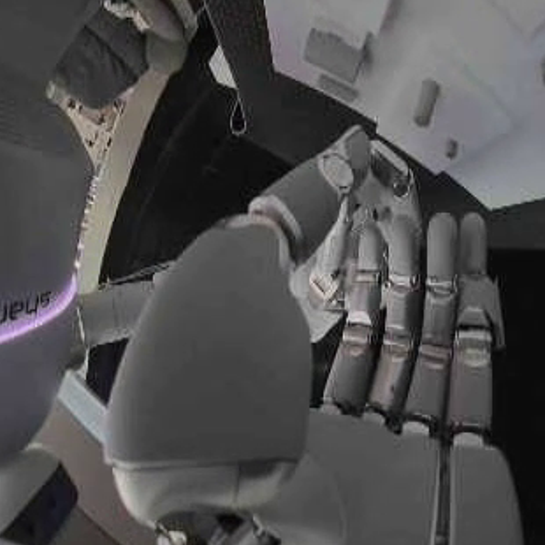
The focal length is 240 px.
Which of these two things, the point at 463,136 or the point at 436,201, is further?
the point at 436,201

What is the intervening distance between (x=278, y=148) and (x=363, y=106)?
13.81 inches

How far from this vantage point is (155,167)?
1292 mm

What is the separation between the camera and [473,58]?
11.8cm

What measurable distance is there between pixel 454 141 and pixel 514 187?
110mm

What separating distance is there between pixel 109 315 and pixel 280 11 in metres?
0.461

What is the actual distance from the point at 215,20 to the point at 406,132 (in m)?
0.288

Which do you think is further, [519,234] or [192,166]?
[192,166]

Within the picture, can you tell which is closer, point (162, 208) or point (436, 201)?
point (436, 201)

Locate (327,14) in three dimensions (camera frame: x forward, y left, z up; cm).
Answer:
(16.5, -4.2, 19.0)

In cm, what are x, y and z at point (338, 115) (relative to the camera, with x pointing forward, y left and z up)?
(34.5, -10.1, 20.6)

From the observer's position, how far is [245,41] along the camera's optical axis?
0.283m

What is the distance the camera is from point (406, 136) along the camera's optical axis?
25.7 centimetres

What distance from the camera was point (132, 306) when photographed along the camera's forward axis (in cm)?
42.3

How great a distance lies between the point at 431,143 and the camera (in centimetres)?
23.3

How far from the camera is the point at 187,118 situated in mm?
1221

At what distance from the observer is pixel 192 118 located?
121.1 cm

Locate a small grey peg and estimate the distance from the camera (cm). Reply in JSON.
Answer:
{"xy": [428, 101], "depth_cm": 16.4}

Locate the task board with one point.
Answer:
(470, 13)
